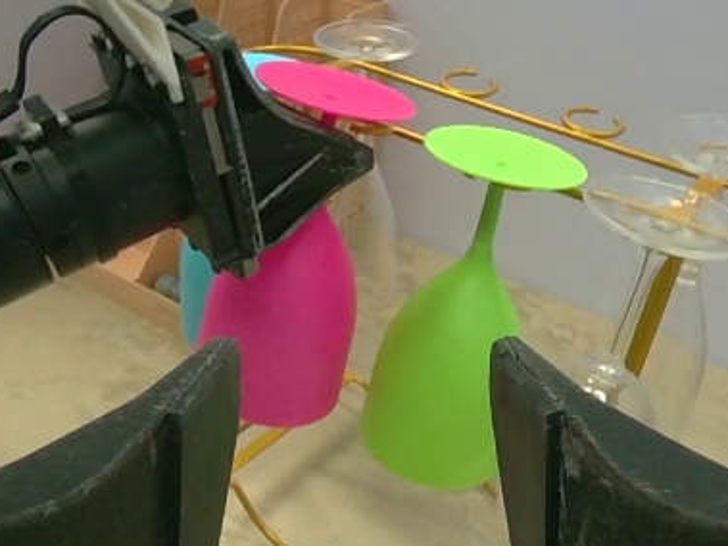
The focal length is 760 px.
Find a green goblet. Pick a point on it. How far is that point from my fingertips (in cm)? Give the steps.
Where the fingertips would meet: at (364, 352), depth ≈ 15.0 cm
Green goblet: at (427, 425), depth ≈ 37.1 cm
Forward = object depth − fingertip depth = 37.1 − 15.0 = 22.1 cm
Right of the fingertips ≈ 2.9 cm
Down from the fingertips ≈ 6.0 cm
Straight-line distance = √(forward² + right² + down²) = √(22.1² + 2.9² + 6.0²) = 23.1 cm
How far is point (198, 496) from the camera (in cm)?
11.2
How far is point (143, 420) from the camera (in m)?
0.100
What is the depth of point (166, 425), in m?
0.099
